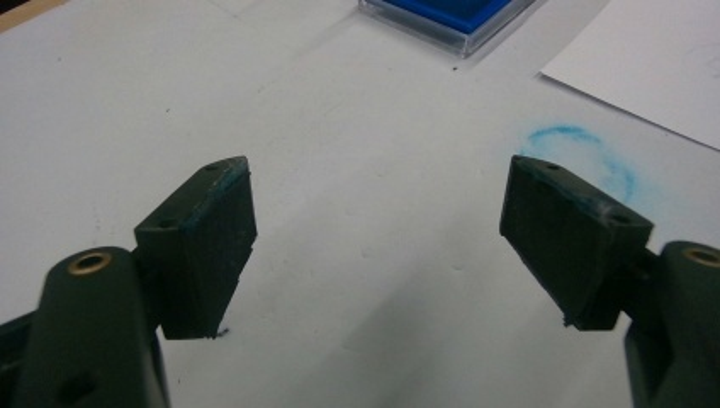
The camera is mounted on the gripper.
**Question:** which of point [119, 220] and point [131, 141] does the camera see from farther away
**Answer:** point [131, 141]

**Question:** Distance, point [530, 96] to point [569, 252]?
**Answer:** 126 mm

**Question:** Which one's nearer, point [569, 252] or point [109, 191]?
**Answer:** point [569, 252]

